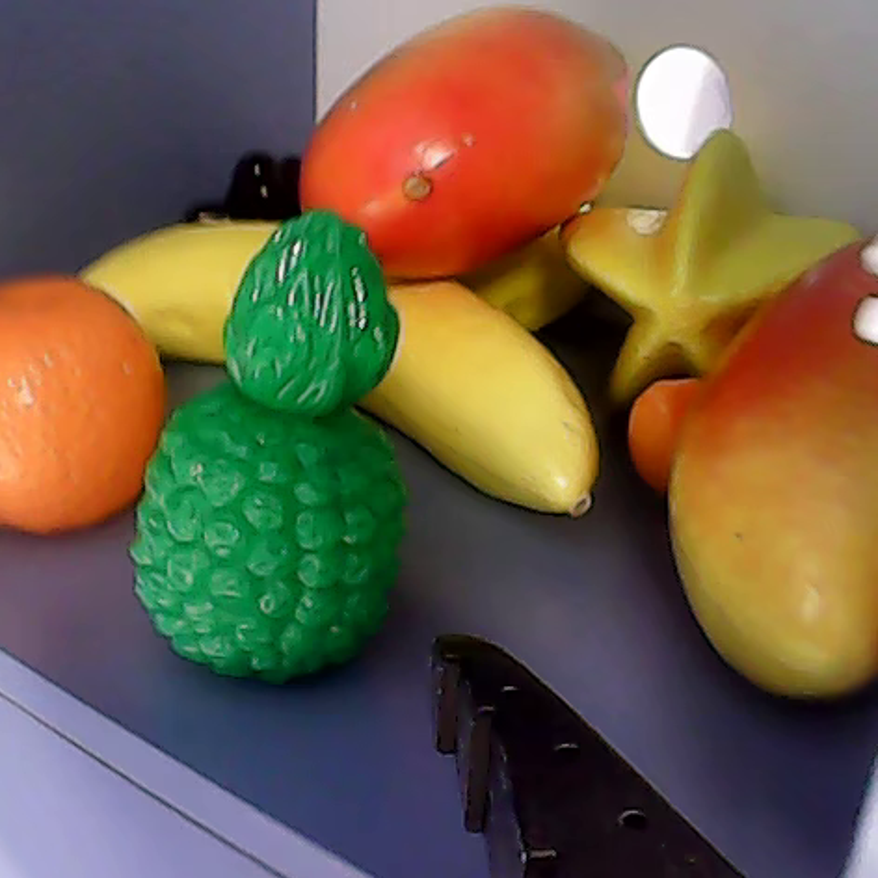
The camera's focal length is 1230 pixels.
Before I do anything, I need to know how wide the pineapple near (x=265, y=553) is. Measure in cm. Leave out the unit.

3

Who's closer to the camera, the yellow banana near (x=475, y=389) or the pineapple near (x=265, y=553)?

pineapple

